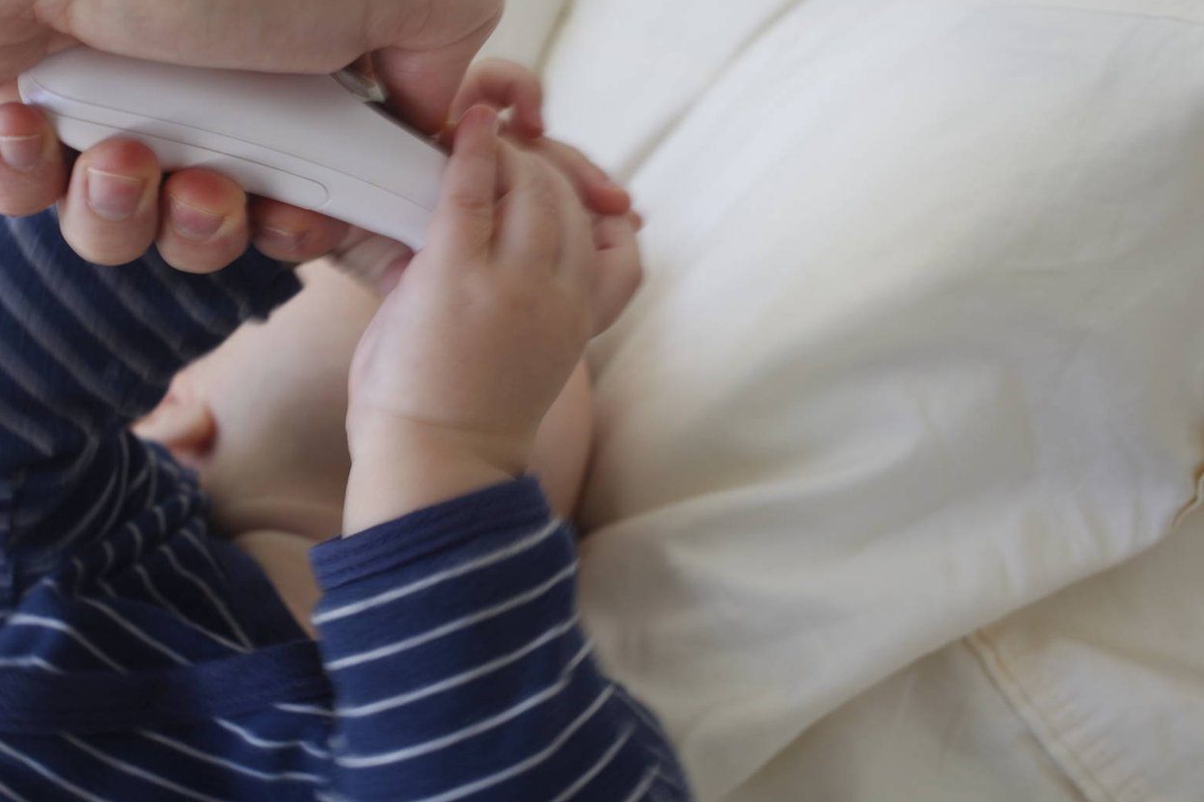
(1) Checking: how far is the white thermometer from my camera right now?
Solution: That's 47.4 centimetres.
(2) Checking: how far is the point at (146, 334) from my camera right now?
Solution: That's 55.7 centimetres.
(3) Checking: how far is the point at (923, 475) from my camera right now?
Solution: That's 51.1 centimetres.
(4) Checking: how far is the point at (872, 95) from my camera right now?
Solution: That's 53.8 centimetres.
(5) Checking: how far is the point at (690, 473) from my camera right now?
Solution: That's 54.7 centimetres.
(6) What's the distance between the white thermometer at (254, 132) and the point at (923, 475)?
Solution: That's roughly 20.6 centimetres.
